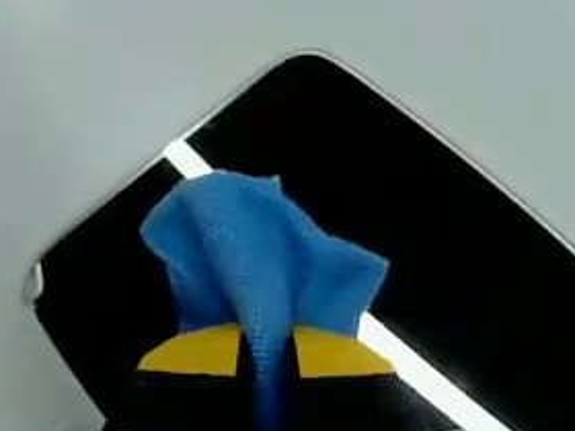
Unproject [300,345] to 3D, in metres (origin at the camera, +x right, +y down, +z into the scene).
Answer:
(0.004, 0.032, 0.103)

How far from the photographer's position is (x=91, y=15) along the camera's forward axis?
198mm

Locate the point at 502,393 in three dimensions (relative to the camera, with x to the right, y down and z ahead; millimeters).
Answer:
(73, 63, 127)

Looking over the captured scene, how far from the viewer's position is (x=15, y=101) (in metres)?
0.179

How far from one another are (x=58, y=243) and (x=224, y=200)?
7.3cm

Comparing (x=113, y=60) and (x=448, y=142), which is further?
(x=113, y=60)

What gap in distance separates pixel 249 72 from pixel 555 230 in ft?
0.477

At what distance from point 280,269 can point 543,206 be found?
111 millimetres

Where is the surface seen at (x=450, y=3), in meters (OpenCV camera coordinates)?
(0.088, -0.106, 0.194)

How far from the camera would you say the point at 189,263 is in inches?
5.14

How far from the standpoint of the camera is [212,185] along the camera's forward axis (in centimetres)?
13.0

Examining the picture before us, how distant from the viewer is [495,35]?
0.185 m

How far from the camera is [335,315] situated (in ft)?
0.415

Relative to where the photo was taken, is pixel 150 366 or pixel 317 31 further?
pixel 317 31

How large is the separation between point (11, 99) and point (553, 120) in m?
0.261

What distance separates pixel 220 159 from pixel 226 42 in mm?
64

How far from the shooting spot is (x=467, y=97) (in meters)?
0.173

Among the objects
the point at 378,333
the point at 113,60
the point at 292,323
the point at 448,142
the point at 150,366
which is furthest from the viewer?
the point at 113,60

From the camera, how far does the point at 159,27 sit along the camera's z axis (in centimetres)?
19.1

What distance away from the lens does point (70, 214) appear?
0.158 metres

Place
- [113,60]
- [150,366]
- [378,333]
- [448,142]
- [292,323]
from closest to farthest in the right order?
[150,366] → [292,323] → [378,333] → [448,142] → [113,60]

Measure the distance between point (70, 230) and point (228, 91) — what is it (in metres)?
0.087

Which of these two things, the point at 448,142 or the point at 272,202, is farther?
the point at 448,142
